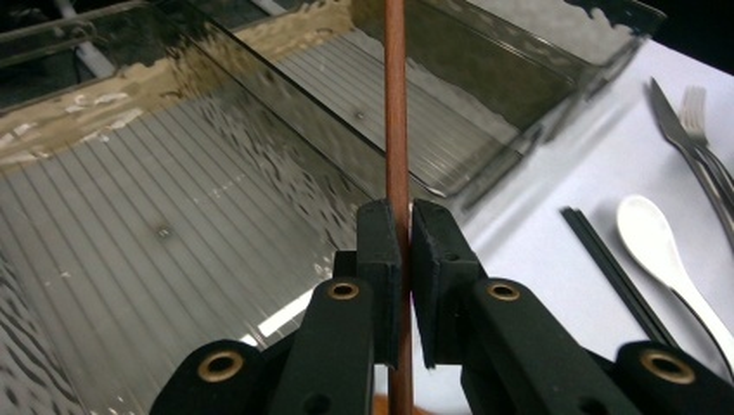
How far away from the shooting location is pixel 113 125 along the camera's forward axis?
285 mm

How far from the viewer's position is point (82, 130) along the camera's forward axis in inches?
10.83

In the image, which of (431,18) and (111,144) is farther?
(431,18)

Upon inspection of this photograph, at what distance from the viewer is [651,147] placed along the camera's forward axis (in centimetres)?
33.9

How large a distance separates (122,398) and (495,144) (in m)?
0.306

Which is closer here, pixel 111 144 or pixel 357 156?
pixel 357 156

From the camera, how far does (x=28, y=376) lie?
156 millimetres

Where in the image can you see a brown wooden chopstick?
[397, 104]

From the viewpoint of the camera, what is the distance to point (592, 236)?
26.6cm

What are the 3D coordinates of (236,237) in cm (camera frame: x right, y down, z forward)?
(-8.3, 2.0, 24.1)

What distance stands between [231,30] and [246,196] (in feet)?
0.536

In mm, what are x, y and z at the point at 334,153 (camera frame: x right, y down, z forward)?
(-18, -33, 228)

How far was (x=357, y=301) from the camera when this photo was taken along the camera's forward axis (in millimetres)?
68

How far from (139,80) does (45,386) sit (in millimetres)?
219

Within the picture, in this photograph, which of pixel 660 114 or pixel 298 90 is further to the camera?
pixel 660 114

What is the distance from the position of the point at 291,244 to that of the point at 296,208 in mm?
27

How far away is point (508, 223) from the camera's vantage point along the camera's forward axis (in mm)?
271

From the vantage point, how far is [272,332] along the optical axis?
208 millimetres
